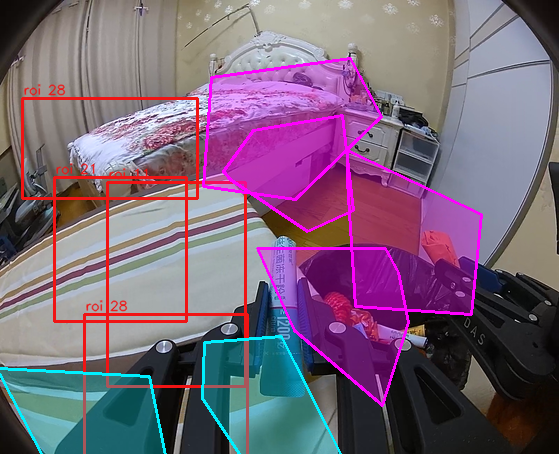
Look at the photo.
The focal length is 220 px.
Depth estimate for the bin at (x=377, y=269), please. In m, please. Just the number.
0.31
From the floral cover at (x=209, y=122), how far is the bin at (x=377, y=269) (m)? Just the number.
0.72
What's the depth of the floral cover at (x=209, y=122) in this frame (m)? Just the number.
0.67
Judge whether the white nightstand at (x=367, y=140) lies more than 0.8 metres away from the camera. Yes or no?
Yes.
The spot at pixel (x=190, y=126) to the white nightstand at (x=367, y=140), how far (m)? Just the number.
1.34
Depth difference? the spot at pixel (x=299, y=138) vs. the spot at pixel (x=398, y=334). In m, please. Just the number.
0.93
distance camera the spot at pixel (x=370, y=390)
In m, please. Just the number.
0.04
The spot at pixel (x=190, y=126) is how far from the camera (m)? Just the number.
0.62
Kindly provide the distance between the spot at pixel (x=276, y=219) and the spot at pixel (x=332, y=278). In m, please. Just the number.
0.95
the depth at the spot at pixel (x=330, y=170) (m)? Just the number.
1.76
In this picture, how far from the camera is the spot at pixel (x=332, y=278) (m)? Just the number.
0.31
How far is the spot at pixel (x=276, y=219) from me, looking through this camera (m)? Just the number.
1.24
